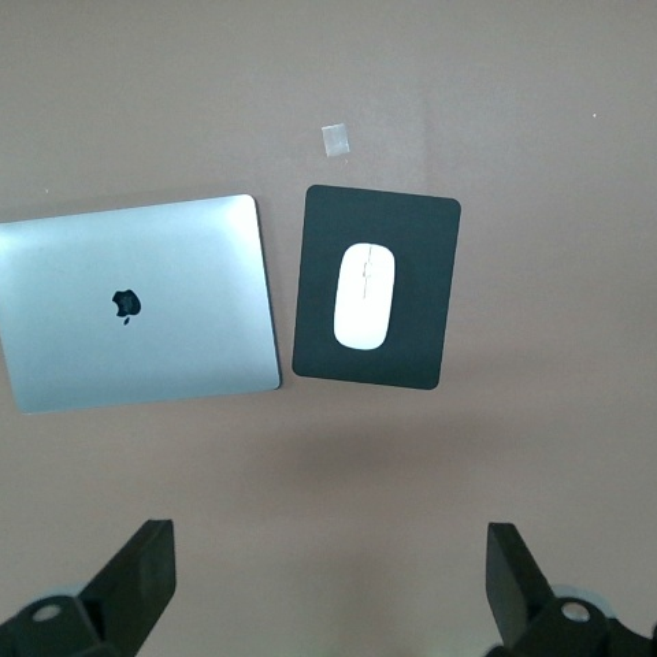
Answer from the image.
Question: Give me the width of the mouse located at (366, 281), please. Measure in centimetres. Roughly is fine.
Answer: 6

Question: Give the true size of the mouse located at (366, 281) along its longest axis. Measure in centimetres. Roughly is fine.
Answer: 11

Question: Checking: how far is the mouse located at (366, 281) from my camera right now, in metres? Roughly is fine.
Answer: 0.56

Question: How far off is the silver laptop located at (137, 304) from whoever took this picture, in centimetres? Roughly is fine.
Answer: 57

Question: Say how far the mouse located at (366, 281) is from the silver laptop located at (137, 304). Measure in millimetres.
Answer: 247

